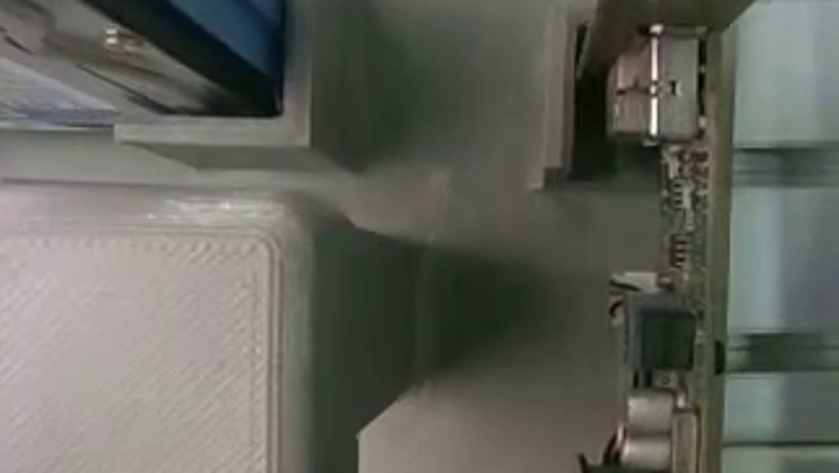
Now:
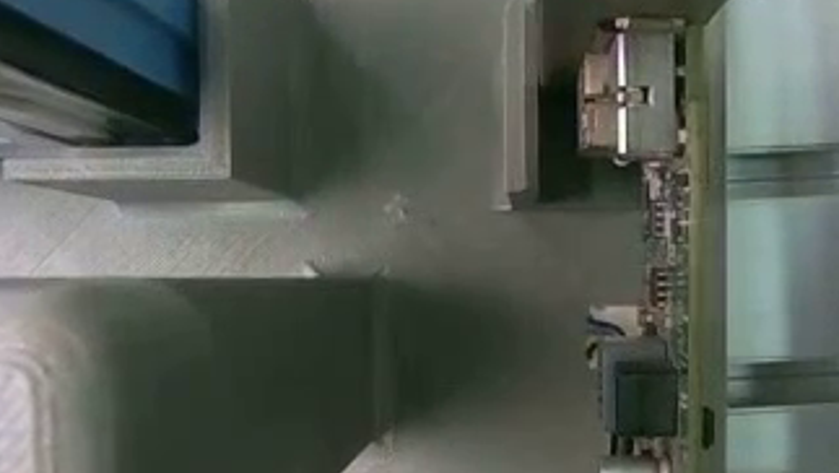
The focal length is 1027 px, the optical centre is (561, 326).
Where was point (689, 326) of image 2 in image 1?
[706, 277]
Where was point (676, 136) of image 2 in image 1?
[697, 122]
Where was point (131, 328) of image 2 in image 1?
[322, 225]
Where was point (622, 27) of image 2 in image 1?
[656, 32]
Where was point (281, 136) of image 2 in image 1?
[346, 115]
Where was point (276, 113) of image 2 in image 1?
[343, 94]
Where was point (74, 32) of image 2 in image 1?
[200, 18]
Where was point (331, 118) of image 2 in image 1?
[386, 101]
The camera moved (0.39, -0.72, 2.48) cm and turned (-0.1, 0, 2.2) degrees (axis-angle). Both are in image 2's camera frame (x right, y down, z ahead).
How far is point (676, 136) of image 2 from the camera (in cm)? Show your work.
Match in image 1: (697, 122)
Lens distortion: small
Corrected for the turn = (697, 122) rotated by (0.1, 0, -2.2) degrees = (689, 115)
Parallax in y = 115 - 136 = -21 px
Pixels from centre = 115 - 326 = -211 px
Depth = (focal length * move down - pixels from centre * move ahead) / parallax = (1027 * (-0.72) - (-211) * 2.48) / (-21) = (-739.44 - (-523.28)) / (-21) = -216.16 / (-21) = 10.3 cm
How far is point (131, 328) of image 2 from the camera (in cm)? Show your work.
Match in image 1: (322, 225)
Lens distortion: small
Corrected for the turn = (322, 225) rotated by (0.1, 0, -2.2) degrees = (318, 232)
Parallax in x = 318 - 131 = 187 px
Pixels from centre = 318 - 561 = -243 px
Depth = (focal length * move right - pixels from centre * move ahead) / parallax = (1027 * 0.39 - (-243) * 2.48) / 187 = (400.53 - (-602.64)) / 187 = 1003.17 / 187 = 5.4 cm
